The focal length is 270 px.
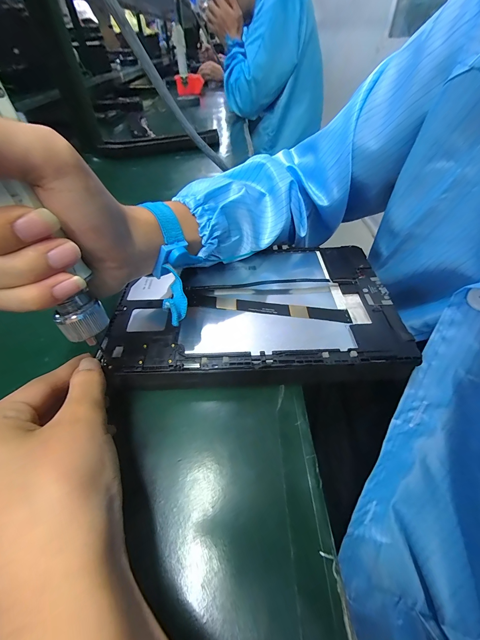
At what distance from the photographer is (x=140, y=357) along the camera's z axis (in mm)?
198

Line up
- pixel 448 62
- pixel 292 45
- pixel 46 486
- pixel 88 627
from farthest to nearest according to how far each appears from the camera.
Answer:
pixel 292 45
pixel 448 62
pixel 46 486
pixel 88 627

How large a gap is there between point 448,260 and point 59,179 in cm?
25.1

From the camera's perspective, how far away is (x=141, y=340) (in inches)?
8.30

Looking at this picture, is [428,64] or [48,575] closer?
[48,575]

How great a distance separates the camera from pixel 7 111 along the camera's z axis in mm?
119

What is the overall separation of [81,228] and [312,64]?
3.589 feet

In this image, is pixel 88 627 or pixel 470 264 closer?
pixel 88 627

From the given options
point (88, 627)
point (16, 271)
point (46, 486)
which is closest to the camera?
point (88, 627)

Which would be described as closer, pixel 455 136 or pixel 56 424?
pixel 56 424

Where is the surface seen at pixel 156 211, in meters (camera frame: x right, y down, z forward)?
(-0.059, -0.077, 0.188)

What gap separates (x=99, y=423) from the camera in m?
0.134

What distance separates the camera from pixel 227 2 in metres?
0.867

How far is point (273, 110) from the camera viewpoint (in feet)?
3.026

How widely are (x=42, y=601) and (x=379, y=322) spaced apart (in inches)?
9.19

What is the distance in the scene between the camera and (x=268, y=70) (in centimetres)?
81.3

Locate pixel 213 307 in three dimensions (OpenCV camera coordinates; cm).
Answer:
(-2.3, -1.1, 23.4)

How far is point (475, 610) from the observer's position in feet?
0.613

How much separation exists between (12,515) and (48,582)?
0.026 m

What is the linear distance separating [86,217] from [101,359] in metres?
0.104

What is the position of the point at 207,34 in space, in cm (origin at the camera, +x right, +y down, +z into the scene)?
(-22.2, -194.9, 182.1)

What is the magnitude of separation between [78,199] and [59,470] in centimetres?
12.0

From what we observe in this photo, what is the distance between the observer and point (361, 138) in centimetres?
23.6
